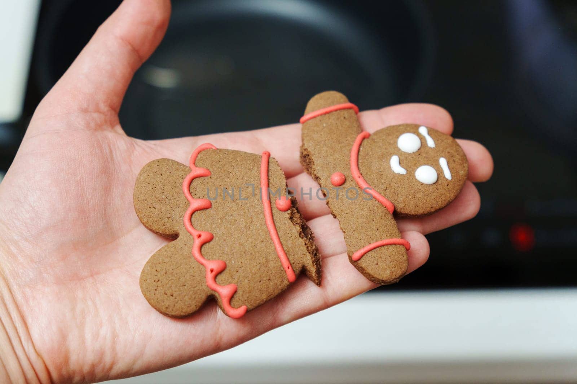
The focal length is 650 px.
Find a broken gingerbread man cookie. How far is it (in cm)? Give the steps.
Pixel: (377, 179)
Endpoints: (321, 93), (406, 269)
Size in pixels = sqrt((406 - 321)**2 + (269 - 93)**2) = 195 px
Actual size ~ 6.9 cm
Distance from the camera = focal length * actual size / size in pixels = 650 * 6.9 / 195 = 23.0 cm
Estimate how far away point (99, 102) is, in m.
0.239
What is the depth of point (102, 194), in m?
0.226
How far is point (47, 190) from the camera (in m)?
0.218
